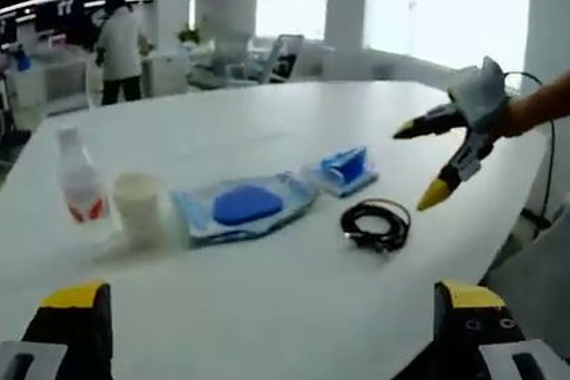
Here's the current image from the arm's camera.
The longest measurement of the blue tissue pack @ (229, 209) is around 0.20 m.
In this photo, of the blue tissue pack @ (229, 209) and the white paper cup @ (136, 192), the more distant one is the blue tissue pack.
